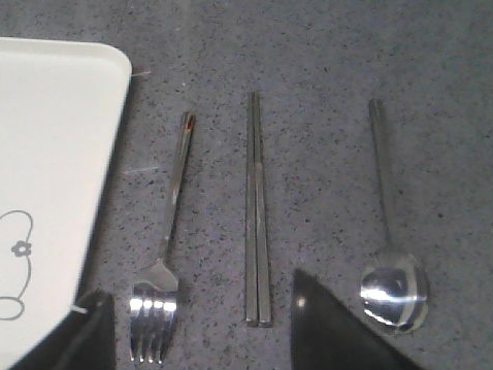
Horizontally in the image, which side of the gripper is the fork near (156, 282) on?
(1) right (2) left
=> (2)
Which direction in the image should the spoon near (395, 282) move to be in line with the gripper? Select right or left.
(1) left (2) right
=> (1)
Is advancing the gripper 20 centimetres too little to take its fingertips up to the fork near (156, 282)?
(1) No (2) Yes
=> (1)
